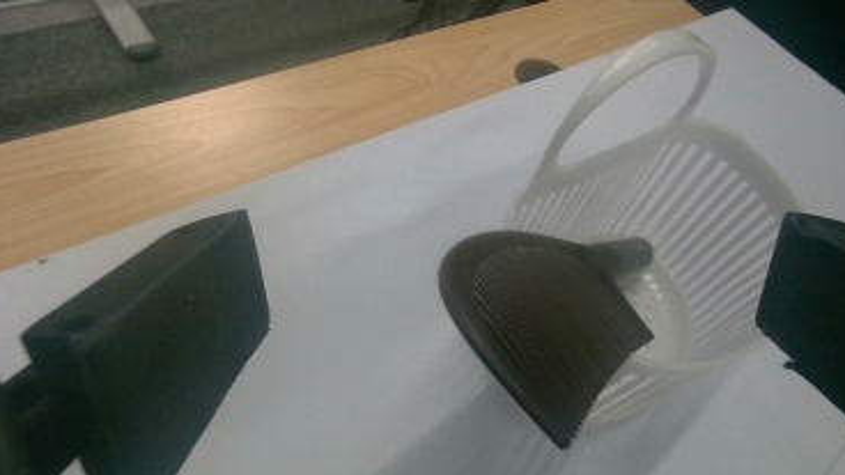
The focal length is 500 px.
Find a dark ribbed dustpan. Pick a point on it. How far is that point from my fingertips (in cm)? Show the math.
Where the fingertips would meet: pixel (502, 254), depth ~ 10.8 cm
Dark ribbed dustpan: pixel (545, 329), depth ~ 12.1 cm
Forward = object depth - fingertip depth = 12.1 - 10.8 = 1.3 cm
Right of the fingertips ~ 1.1 cm
Down from the fingertips ~ 1.8 cm
Straight-line distance = sqrt(forward**2 + right**2 + down**2) = sqrt(1.3**2 + 1.1**2 + 1.8**2) = 2.5 cm
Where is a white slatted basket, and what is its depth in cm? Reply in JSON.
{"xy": [703, 216], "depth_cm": 25.1}
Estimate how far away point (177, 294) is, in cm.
6.4
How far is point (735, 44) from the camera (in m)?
0.466
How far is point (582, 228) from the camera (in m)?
0.259
